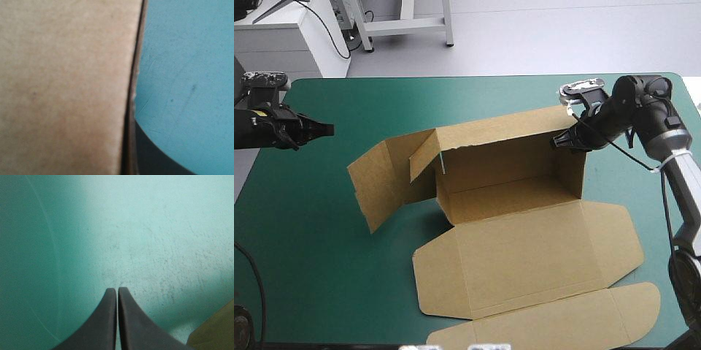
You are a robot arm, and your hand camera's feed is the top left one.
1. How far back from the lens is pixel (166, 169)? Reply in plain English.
I'd say 6.2 cm.
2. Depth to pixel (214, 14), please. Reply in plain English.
26.6 cm from the camera.
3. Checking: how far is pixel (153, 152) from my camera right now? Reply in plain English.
7.6 cm or so.
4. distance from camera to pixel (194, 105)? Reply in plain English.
27.1 cm or so.
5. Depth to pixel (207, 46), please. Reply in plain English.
Maybe 26.8 cm.
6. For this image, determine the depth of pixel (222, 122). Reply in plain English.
Around 27.0 cm.
